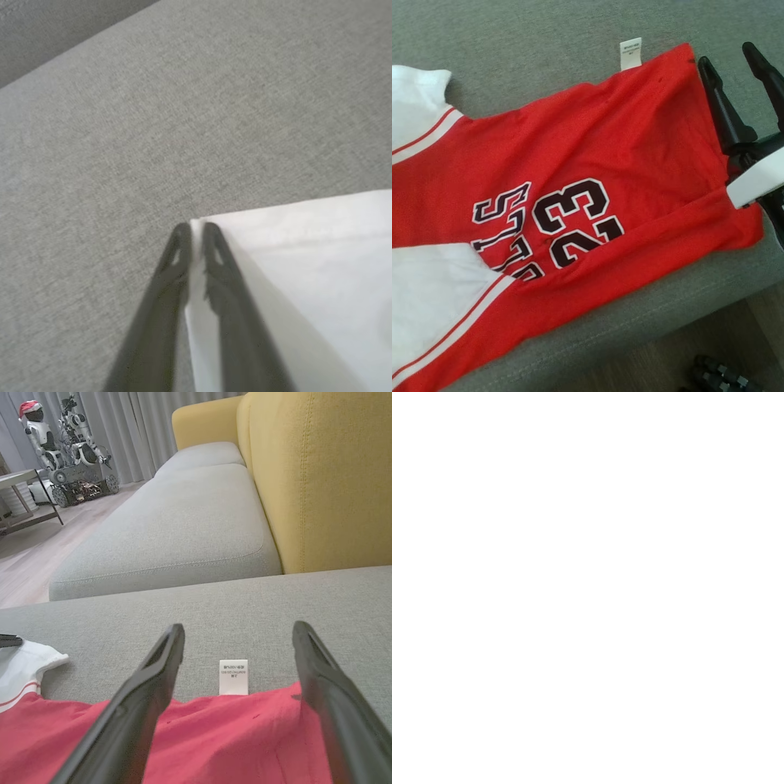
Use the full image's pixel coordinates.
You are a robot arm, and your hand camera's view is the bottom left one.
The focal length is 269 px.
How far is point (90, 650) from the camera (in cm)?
32.2
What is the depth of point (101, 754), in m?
0.059
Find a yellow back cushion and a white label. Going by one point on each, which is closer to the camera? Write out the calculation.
Yellow back cushion: pixel (353, 474), depth ≈ 43.0 cm
White label: pixel (234, 676), depth ≈ 24.1 cm
Comparison: 24.1 < 43.0
Closer: white label
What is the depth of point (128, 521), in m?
0.775
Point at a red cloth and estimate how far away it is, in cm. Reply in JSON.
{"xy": [213, 740], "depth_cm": 20.1}
